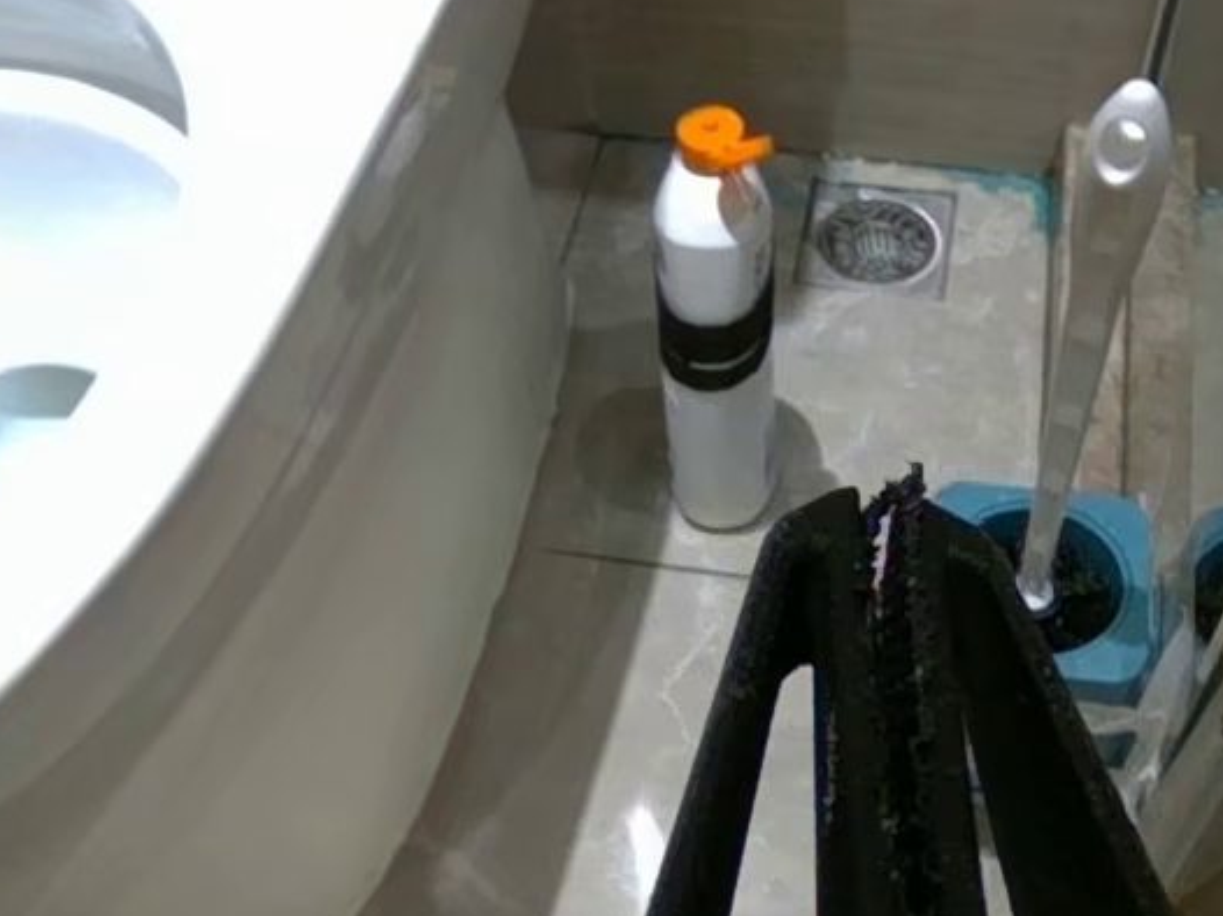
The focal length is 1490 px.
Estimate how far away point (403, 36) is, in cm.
51.1
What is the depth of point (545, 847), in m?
0.800
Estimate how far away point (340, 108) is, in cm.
49.6
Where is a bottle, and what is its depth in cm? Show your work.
Position in the image: (712, 198)
Opposite edges: (660, 320), (774, 318)
Size in pixels = √((774 − 660)² + (320 − 318)²) = 114 px
True size ≈ 5.8 cm
Distance = focal length × true size / size in pixels = 1490 × 5.8 / 114 = 75.8 cm
